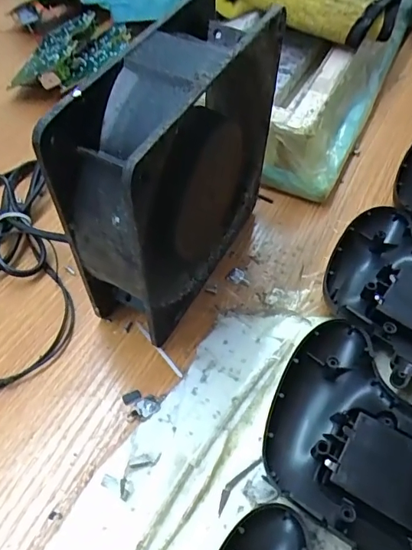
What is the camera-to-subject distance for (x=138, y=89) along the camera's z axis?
165 mm

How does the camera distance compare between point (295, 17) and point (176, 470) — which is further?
point (295, 17)

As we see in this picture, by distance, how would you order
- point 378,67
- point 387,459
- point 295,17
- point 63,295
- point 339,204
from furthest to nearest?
point 378,67 → point 295,17 → point 339,204 → point 63,295 → point 387,459

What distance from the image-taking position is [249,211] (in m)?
0.282

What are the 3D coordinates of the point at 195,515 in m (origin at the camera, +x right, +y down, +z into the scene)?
(-0.004, 0.102, 0.186)

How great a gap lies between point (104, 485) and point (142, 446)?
0.023m

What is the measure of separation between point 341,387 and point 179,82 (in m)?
0.153

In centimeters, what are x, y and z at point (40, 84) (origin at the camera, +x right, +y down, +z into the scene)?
(-12.5, -14.3, 34.9)

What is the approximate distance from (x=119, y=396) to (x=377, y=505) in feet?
0.403

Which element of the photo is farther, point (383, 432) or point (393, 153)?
point (393, 153)

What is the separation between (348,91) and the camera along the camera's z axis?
325mm

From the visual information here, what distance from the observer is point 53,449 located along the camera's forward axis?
20.2cm

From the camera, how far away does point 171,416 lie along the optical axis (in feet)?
0.688

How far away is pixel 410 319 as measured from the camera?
0.230m

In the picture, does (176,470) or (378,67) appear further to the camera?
(378,67)

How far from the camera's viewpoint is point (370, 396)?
20.8 centimetres

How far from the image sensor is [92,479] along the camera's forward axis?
7.61 inches

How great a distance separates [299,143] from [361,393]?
0.495 ft

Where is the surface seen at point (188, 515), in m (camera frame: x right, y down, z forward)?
(-0.007, 0.102, 0.185)

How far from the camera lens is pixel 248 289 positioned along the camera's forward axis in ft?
0.843

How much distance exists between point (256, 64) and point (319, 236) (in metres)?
0.117

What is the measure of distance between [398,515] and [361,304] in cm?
10.6

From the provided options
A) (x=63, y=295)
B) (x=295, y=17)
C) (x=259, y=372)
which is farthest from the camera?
(x=295, y=17)
